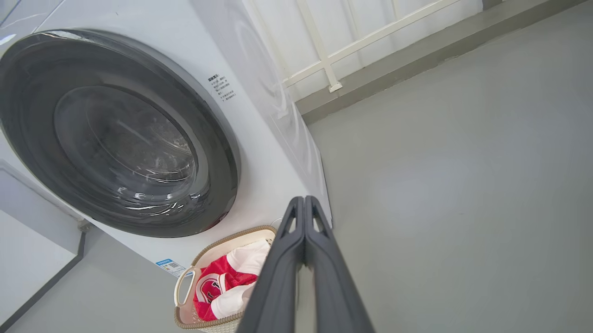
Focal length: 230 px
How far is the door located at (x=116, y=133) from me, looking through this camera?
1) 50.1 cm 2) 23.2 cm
1
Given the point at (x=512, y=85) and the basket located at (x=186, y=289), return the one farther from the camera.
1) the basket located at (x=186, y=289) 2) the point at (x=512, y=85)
2
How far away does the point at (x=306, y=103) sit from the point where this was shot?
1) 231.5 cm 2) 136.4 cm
2
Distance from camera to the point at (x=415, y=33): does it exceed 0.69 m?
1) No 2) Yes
2
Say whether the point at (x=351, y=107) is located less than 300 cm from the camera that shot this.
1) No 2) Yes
2
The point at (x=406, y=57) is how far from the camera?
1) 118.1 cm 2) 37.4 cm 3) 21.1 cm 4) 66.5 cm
1
